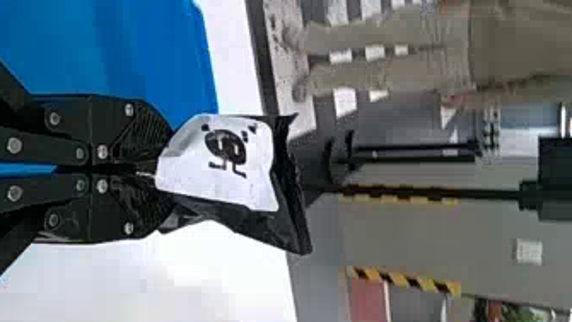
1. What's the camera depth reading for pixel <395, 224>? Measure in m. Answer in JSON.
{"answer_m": 2.43}
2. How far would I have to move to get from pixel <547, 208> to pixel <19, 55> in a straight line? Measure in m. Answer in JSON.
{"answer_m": 1.63}
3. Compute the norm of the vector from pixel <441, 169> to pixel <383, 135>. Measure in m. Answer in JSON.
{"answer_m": 1.06}
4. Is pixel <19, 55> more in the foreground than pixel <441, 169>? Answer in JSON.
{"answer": true}
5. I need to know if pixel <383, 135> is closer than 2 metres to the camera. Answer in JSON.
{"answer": false}
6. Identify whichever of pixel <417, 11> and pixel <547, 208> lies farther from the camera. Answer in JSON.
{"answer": "pixel <417, 11>"}
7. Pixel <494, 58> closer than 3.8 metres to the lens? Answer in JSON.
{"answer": true}
